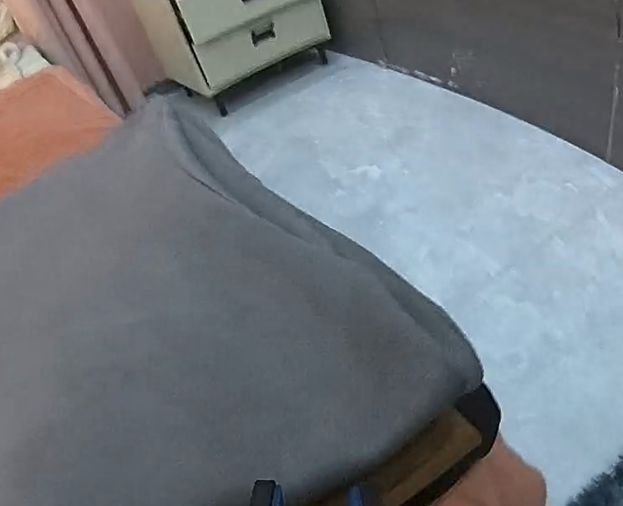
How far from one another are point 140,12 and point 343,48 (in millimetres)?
688

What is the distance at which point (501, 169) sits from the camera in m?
1.14

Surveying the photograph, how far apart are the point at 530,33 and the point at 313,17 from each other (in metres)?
0.81

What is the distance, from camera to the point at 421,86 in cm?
150.5

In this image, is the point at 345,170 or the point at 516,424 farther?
the point at 345,170

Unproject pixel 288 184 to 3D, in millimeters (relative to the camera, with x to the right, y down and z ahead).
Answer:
(-56, -168, 1283)

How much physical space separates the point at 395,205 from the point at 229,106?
0.83 meters

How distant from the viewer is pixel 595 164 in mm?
1094

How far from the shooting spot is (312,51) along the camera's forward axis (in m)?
1.86

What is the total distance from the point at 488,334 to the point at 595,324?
0.19 meters

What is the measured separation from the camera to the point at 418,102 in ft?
4.71

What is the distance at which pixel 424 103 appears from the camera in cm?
142.8

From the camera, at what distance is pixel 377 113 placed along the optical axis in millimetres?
1435

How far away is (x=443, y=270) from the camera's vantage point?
3.158ft

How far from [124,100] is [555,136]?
54.75 inches

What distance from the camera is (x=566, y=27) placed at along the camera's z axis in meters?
1.01

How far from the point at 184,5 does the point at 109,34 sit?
0.37 metres

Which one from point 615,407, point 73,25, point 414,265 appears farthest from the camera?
point 73,25

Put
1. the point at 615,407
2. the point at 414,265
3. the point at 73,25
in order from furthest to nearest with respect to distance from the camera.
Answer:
1. the point at 73,25
2. the point at 414,265
3. the point at 615,407

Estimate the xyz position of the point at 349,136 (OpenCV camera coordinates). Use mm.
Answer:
(99, -313, 1380)

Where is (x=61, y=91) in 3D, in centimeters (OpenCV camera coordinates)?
(-44.9, -31.5, 85.8)

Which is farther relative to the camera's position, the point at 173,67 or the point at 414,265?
the point at 173,67
